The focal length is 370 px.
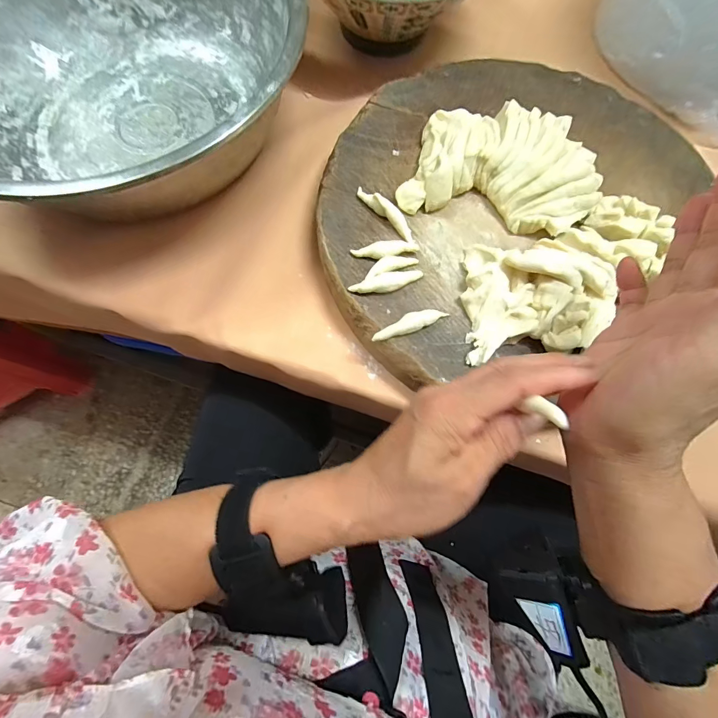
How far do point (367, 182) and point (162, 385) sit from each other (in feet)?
3.024

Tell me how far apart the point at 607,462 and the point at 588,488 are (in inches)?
1.01

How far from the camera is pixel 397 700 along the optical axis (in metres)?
0.230

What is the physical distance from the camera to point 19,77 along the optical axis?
380mm

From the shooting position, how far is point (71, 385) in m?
0.946

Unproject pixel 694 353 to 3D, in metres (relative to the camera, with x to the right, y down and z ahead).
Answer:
(0.129, -0.002, 0.143)

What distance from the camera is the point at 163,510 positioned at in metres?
0.225

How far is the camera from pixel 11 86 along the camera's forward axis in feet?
1.230

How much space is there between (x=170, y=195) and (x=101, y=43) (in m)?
0.277

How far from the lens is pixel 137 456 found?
976 mm

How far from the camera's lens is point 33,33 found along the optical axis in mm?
386

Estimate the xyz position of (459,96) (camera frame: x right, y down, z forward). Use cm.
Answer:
(9.8, -25.5, 36.1)

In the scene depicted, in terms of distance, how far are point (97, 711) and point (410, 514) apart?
0.145 metres

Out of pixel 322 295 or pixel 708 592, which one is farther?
pixel 322 295

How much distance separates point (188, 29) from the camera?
41.5 cm

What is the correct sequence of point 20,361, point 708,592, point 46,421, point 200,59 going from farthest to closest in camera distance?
point 46,421 > point 20,361 > point 200,59 > point 708,592

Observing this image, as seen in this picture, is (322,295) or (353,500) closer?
(353,500)

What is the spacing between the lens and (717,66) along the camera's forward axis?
365mm

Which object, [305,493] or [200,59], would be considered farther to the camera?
[200,59]

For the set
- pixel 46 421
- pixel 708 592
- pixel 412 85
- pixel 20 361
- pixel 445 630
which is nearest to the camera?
pixel 708 592

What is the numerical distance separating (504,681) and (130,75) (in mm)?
702

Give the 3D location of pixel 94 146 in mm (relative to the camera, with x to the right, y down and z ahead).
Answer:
(-272, -218, 382)

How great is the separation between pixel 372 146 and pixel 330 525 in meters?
0.320
